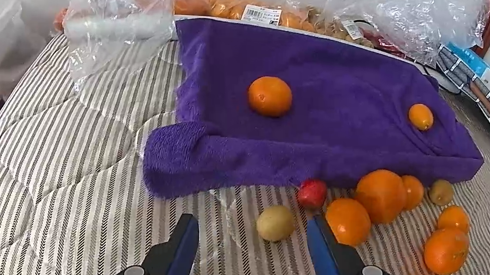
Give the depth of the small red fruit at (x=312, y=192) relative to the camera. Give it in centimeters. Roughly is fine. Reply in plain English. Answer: From the viewpoint of this photo, the small red fruit at (x=312, y=192) is 19 centimeters away.
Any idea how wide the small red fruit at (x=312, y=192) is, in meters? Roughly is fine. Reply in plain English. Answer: Measured across, the small red fruit at (x=312, y=192) comes to 0.02 meters.
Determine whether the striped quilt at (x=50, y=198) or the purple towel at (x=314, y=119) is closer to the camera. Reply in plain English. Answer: Weighing the striped quilt at (x=50, y=198) against the purple towel at (x=314, y=119) for camera distance, the nearer is the striped quilt.
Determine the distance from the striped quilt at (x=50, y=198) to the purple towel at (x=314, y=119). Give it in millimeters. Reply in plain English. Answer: From the striped quilt at (x=50, y=198) to the purple towel at (x=314, y=119) it is 246 millimeters.
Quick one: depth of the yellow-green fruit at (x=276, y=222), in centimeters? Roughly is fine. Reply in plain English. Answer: From the viewpoint of this photo, the yellow-green fruit at (x=276, y=222) is 17 centimeters away.
